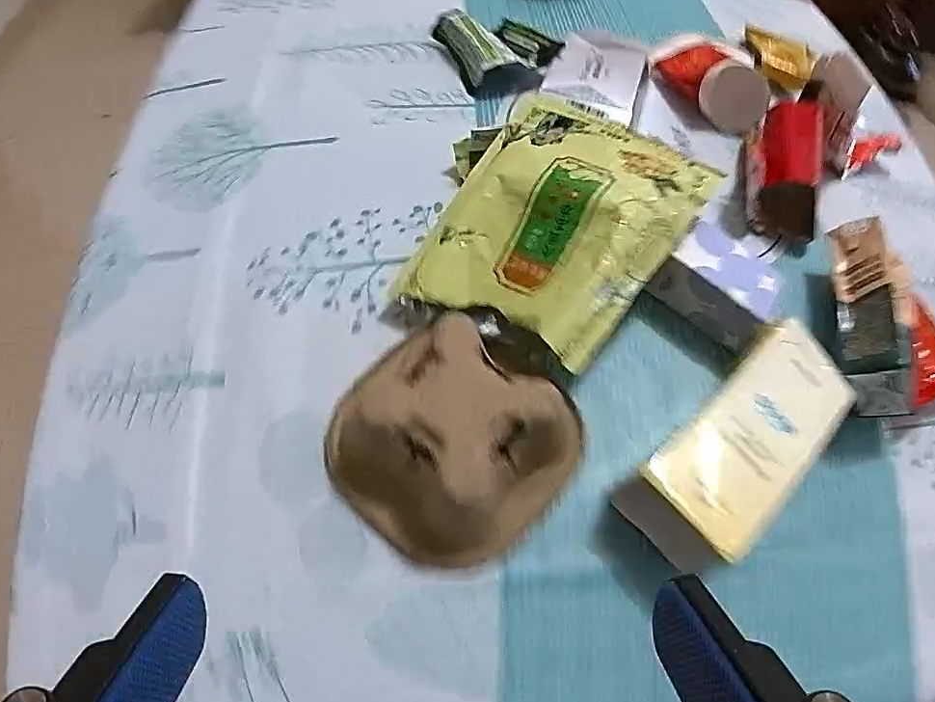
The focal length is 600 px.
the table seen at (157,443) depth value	10.6 in
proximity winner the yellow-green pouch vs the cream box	the cream box
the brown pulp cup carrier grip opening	3.9 in
